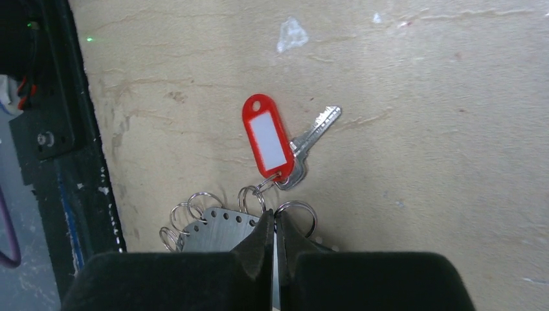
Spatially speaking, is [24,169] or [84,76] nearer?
[84,76]

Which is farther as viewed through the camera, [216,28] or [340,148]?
[216,28]

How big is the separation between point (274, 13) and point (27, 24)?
0.680 ft

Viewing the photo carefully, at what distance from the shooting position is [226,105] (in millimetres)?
167

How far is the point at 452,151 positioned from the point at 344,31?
7.2 centimetres

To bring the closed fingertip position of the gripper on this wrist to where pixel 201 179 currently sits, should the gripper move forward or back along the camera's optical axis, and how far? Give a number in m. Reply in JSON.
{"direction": "forward", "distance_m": 0.035}

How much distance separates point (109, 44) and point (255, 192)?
0.16 metres

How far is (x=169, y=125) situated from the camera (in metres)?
0.19

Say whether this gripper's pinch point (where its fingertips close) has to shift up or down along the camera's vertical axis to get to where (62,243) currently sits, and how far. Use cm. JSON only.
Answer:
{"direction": "down", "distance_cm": 5.4}

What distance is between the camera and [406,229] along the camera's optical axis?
0.423 ft

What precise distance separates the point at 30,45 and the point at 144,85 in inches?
4.34

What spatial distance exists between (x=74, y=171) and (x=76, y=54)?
0.323 feet

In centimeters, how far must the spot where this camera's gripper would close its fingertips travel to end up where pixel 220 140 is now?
5.6

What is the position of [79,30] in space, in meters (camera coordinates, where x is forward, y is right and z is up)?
(0.225, -0.162, 0.104)

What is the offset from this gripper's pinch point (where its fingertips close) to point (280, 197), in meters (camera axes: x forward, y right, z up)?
(0.010, 0.002, 0.005)

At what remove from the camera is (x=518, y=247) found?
0.362ft

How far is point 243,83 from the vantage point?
159 millimetres

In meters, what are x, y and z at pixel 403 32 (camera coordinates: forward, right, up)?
(0.119, 0.053, 0.055)

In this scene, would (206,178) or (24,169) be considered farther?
(24,169)

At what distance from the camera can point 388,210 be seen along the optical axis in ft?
0.43

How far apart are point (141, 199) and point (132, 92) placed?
80 millimetres

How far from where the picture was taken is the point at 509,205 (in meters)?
0.11

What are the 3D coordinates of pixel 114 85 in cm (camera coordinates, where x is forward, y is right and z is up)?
(21.2, -12.5, 5.6)

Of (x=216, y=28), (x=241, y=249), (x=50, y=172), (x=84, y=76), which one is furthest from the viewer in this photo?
(x=50, y=172)

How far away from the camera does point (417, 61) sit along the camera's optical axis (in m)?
0.12

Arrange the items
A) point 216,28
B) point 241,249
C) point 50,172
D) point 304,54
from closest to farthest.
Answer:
point 241,249 → point 304,54 → point 216,28 → point 50,172

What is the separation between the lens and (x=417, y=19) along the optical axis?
4.58 inches
